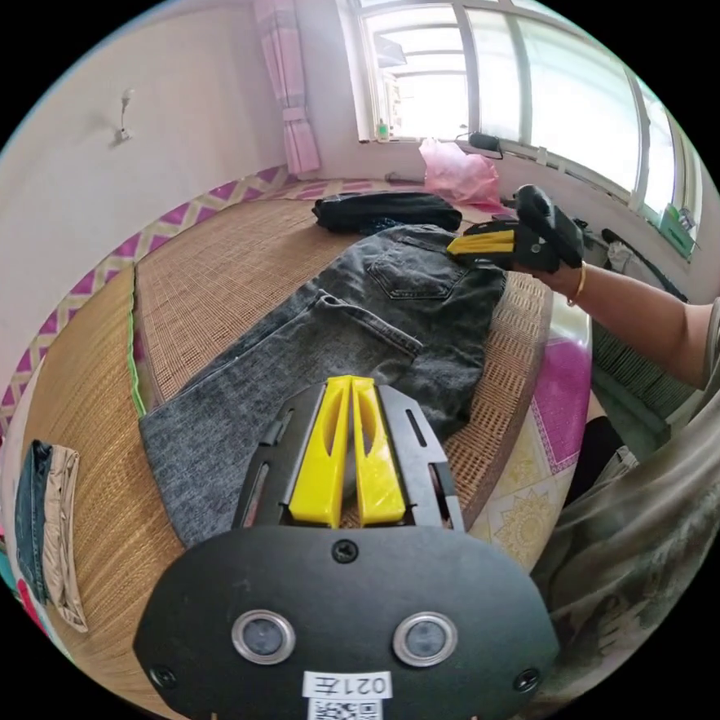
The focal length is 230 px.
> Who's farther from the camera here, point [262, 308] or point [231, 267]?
Point [231, 267].
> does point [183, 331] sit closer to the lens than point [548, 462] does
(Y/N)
N.
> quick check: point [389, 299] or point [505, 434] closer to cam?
Point [505, 434].
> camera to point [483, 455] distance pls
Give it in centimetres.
~24.5cm.
